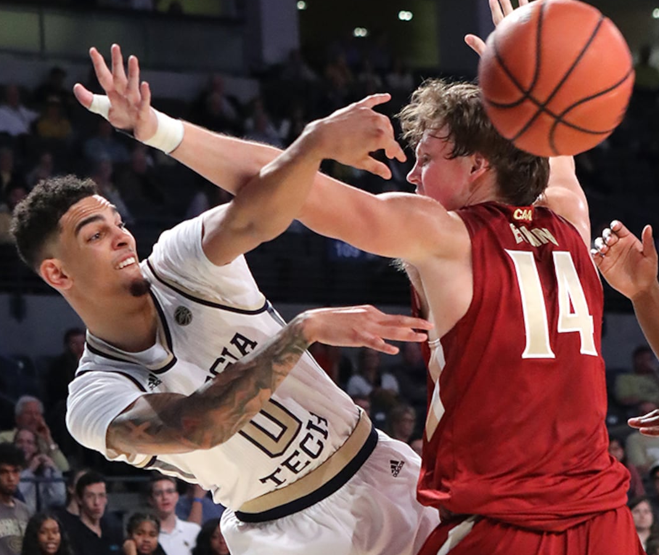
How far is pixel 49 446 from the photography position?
26.7 ft

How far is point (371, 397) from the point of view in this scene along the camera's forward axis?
9.75m

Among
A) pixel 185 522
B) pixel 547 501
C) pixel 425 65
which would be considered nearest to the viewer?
pixel 547 501

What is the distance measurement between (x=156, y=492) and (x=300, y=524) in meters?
4.10

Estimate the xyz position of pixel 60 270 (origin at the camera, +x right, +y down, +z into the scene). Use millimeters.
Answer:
(-896, -23, 3931)

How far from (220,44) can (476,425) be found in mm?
11983

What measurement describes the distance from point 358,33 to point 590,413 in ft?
58.2

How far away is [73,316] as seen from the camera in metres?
10.5

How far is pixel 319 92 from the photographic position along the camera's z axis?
13.7 meters

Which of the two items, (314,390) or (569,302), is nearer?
(569,302)

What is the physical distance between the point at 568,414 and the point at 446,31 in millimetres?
14466

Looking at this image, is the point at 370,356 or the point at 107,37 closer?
the point at 370,356

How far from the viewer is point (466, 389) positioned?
10.0 feet

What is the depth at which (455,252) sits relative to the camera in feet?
10.0

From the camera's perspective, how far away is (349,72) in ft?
47.4

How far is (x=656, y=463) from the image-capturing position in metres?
9.60

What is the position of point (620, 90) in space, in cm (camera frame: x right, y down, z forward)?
(78, -50, 313)

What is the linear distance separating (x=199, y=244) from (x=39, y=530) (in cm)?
380

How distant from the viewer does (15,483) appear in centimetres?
698

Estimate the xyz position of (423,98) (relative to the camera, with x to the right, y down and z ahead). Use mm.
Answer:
(271, -518, 3412)

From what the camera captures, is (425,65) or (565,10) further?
(425,65)

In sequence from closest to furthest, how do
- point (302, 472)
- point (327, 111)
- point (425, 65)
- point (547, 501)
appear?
point (547, 501) < point (302, 472) < point (327, 111) < point (425, 65)

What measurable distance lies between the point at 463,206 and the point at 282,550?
1219 millimetres
